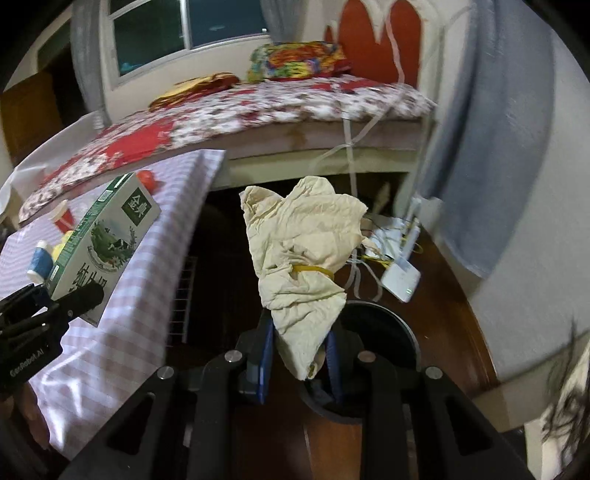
1. What distance separates the point at <453, 95> from the camera?
30.7cm
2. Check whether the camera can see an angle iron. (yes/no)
No
3. What is the Euclidean distance between the point at <157, 222> and the point at <240, 268>?
48.5cm
